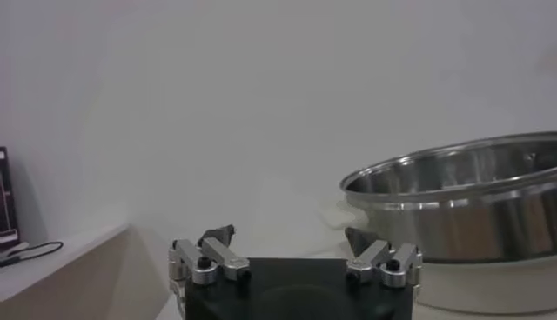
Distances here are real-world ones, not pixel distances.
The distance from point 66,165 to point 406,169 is 78.8 cm.
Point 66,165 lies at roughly 71.3 cm from the camera.
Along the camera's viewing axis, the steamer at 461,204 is 26.1 cm out.
